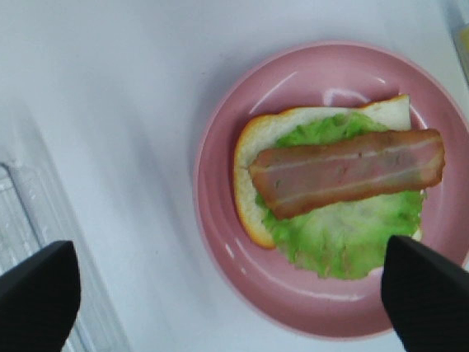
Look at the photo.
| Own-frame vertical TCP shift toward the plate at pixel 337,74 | up |
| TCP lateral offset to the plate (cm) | 8.1 right |
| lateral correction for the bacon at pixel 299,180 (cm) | 4.8 right |
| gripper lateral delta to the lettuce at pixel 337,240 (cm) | 7.5 right |
